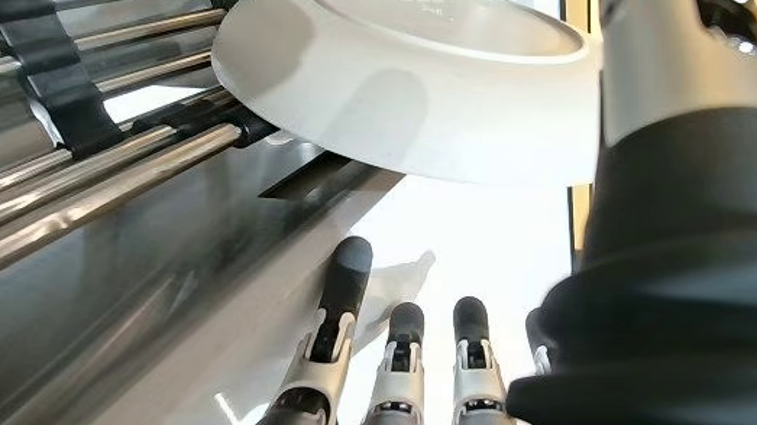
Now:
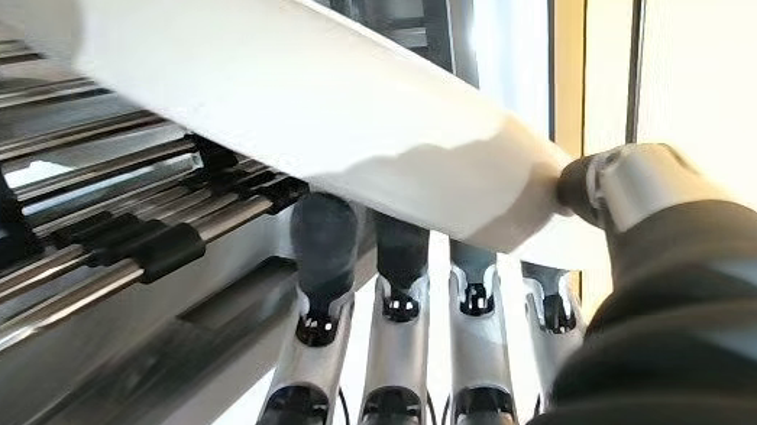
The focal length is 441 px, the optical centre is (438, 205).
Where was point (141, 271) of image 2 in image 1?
[237, 133]
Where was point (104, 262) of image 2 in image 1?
[194, 133]
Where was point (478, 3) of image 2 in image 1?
out of view
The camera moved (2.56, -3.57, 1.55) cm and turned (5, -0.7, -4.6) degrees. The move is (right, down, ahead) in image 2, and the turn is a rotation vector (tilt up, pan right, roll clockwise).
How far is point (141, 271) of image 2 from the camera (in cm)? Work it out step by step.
In image 1: (237, 133)
Lens distortion: small
With the camera's turn undone = (237, 133) rotated by (-5, 0.7, 4.6) degrees = (251, 157)
Disparity in y = 157 − 271 = -114 px
Pixels from centre = 157 − 205 = -48 px
Depth = (focal length × move down − pixels from centre × move ahead) ÷ disparity = (441 × (-3.57) − (-48) × 1.55) ÷ (-114) = (-1574.37 − (-74.4)) ÷ (-114) = -1499.97 ÷ (-114) = 13.2 cm
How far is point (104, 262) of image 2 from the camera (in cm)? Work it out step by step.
In image 1: (194, 133)
Lens distortion: small
With the camera's turn undone = (194, 133) rotated by (-5, 0.7, 4.6) degrees = (209, 154)
Disparity in y = 154 − 262 = -108 px
Pixels from centre = 154 − 205 = -51 px
Depth = (focal length × move down − pixels from centre × move ahead) ÷ disparity = (441 × (-3.57) − (-51) × 1.55) ÷ (-108) = (-1574.37 − (-79.05)) ÷ (-108) = -1495.32 ÷ (-108) = 13.8 cm
